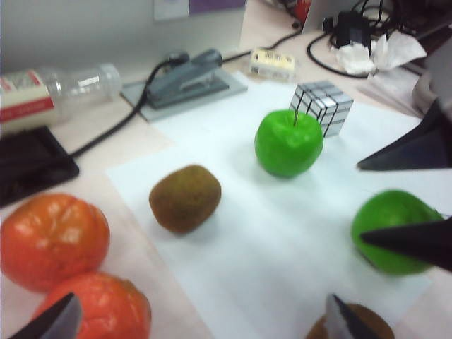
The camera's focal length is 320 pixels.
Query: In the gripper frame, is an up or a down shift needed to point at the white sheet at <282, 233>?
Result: down
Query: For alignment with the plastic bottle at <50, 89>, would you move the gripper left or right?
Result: left
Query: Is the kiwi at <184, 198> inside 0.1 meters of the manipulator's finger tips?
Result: No
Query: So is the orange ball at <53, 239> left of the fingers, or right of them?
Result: left
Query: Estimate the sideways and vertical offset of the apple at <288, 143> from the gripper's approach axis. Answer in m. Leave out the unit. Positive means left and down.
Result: [-0.067, 0.062]
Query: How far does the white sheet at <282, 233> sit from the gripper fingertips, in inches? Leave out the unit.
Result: 9.8
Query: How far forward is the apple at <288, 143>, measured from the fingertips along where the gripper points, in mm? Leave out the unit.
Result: 251
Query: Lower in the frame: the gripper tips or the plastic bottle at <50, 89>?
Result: The gripper tips
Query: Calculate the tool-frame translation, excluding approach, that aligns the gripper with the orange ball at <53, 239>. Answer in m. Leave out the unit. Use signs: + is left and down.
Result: [0.114, 0.069]
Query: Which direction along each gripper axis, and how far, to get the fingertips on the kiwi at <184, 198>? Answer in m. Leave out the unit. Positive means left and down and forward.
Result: [0.035, 0.082, 0.175]
